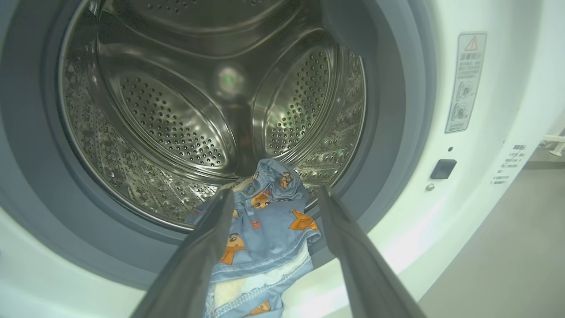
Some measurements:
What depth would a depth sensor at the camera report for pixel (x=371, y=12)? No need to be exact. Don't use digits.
one hundred thirty millimetres
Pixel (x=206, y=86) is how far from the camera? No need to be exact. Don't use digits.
four hundred fifty millimetres
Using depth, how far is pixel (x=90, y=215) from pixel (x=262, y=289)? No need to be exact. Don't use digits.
one hundred seventy-two millimetres
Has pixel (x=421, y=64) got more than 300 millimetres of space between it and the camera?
no
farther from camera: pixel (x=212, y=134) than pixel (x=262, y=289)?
yes
